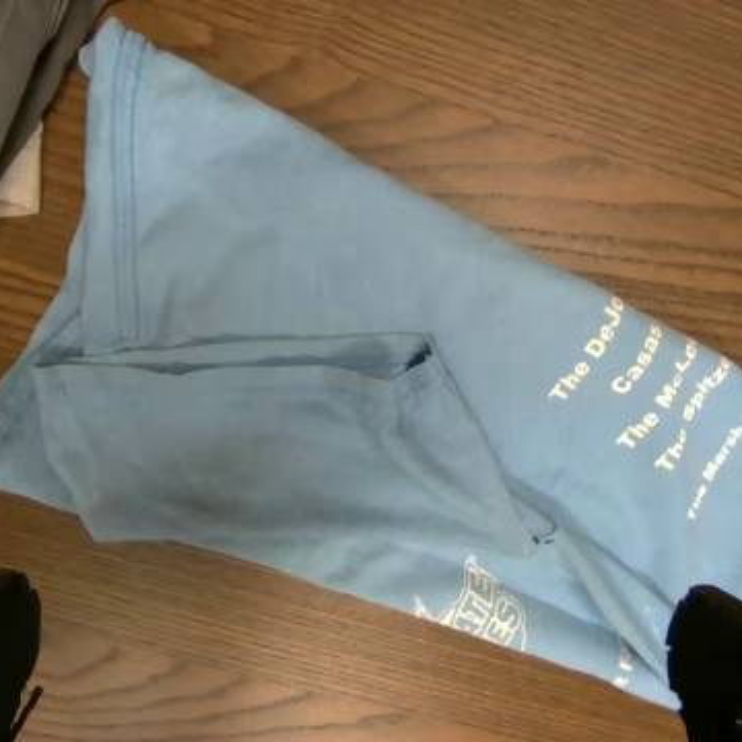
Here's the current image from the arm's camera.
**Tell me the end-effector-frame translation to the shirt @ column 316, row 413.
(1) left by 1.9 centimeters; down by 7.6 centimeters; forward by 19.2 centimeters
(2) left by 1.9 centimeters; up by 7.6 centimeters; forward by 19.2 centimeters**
1

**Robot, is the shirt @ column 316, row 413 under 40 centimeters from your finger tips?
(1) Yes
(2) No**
1

